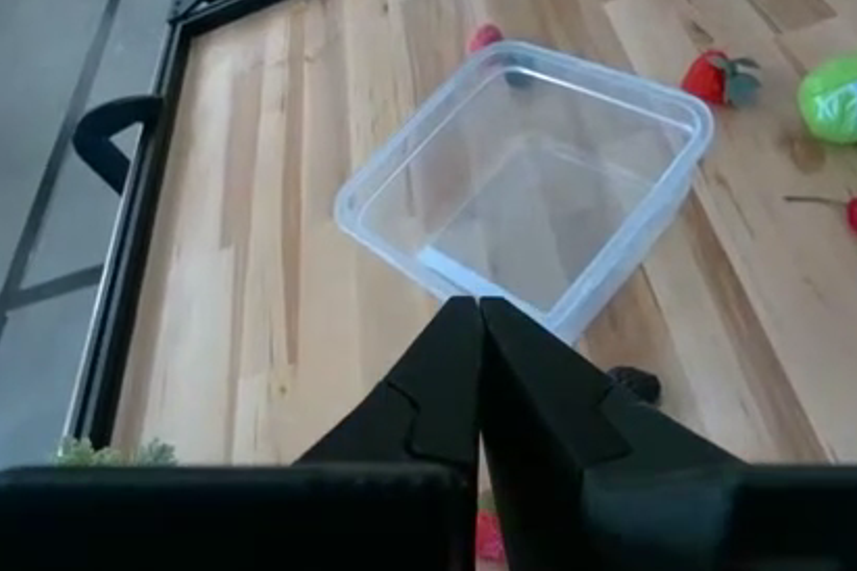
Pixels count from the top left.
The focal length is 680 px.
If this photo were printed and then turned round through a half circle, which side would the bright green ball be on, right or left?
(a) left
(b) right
a
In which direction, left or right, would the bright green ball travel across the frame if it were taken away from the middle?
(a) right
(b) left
a
